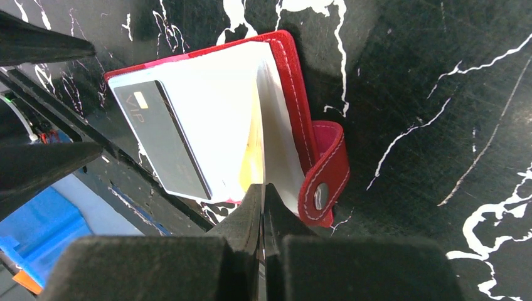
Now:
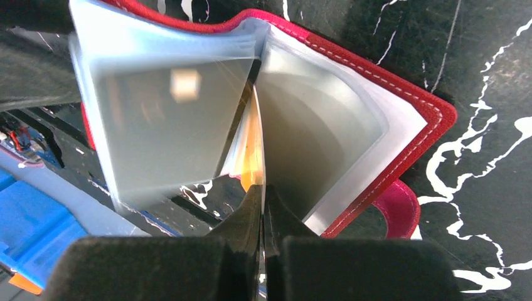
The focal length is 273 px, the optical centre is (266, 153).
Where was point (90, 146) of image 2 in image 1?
[116, 156]
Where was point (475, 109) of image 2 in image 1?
[522, 178]
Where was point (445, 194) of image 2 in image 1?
[481, 252]
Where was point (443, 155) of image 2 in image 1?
[483, 215]
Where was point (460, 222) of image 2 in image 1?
[493, 281]
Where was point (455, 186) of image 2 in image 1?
[492, 246]
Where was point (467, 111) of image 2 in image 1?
[514, 179]
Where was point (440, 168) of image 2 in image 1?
[478, 227]
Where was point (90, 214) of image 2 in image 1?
[101, 219]
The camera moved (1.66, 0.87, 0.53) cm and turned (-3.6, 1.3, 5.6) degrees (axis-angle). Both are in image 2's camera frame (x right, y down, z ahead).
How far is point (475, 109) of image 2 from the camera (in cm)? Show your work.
In image 1: (522, 178)
Lens distortion: small
Corrected for the turn = (522, 178) rotated by (3.6, -1.3, -5.6) degrees = (511, 136)
Shift in x = 511 − 475 = 36 px
Pixels from centre = 511 − 266 = 245 px
Depth = (focal length × move right − pixels from centre × move ahead) ÷ shift = (273 × 1.66 − 245 × 0.53) ÷ 36 = (453.18 − 129.85) ÷ 36 = 323.33 ÷ 36 = 9.0 cm
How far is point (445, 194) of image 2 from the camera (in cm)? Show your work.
In image 1: (481, 252)
Lens distortion: small
Corrected for the turn = (481, 252) rotated by (3.6, -1.3, -5.6) degrees = (475, 211)
Shift in x = 475 − 445 = 30 px
Pixels from centre = 475 − 266 = 209 px
Depth = (focal length × move right − pixels from centre × move ahead) ÷ shift = (273 × 1.66 − 209 × 0.53) ÷ 30 = (453.18 − 110.77) ÷ 30 = 342.41 ÷ 30 = 11.4 cm
